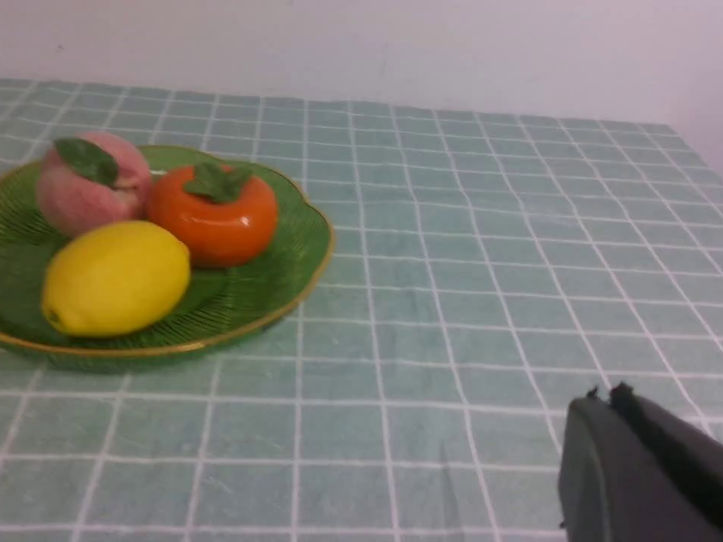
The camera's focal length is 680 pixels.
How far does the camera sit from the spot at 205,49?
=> 28.0 inches.
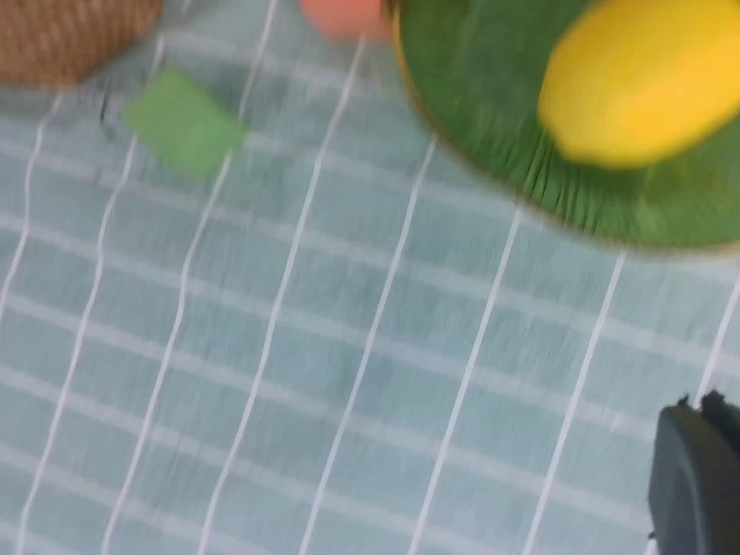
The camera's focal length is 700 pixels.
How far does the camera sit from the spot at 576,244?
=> 11.7 inches.
